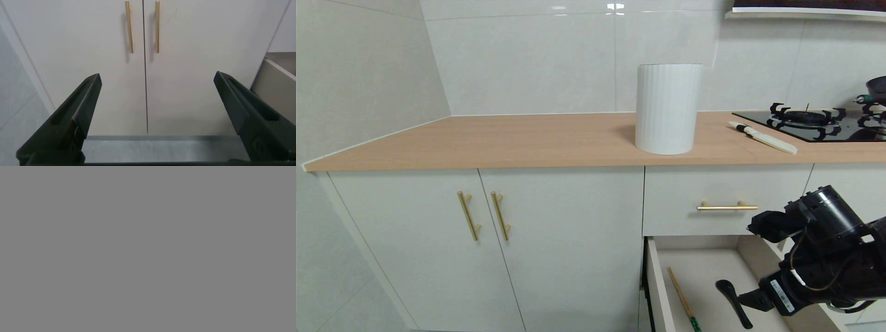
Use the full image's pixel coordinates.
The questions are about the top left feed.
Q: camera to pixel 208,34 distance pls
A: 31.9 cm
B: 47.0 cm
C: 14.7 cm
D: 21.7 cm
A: B
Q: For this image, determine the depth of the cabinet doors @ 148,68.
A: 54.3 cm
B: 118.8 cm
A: A
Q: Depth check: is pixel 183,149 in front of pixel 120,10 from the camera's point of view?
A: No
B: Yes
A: A
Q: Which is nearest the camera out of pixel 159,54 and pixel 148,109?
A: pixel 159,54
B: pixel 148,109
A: A
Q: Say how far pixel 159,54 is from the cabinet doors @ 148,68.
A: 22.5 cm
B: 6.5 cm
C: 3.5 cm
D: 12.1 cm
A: B
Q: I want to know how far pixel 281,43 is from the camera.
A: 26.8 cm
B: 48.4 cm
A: B
